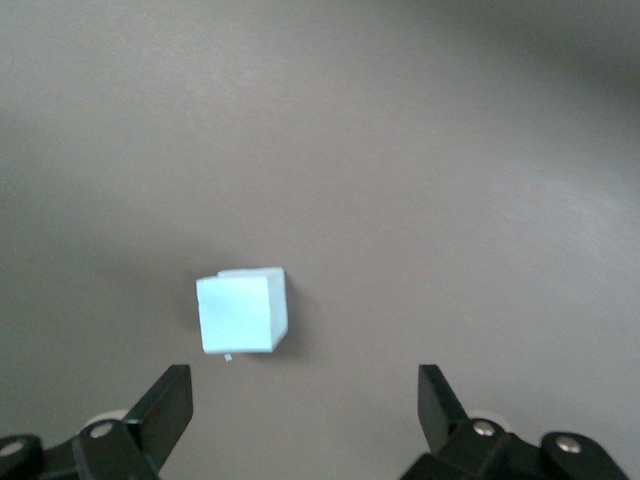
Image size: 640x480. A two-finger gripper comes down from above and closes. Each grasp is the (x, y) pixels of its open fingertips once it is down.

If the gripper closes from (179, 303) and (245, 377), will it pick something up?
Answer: No

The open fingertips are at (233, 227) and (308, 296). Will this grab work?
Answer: No

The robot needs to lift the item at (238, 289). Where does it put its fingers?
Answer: [[209, 272], [279, 344]]

